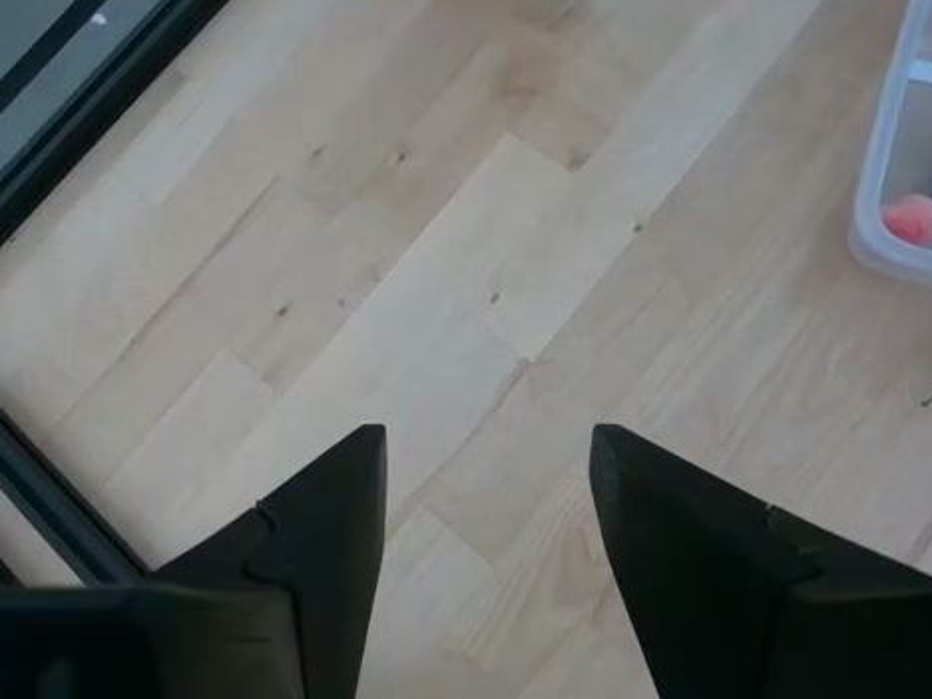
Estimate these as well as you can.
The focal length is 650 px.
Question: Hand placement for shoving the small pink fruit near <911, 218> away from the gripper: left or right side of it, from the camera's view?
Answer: left

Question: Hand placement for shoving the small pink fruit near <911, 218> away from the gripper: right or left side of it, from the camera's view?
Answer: left

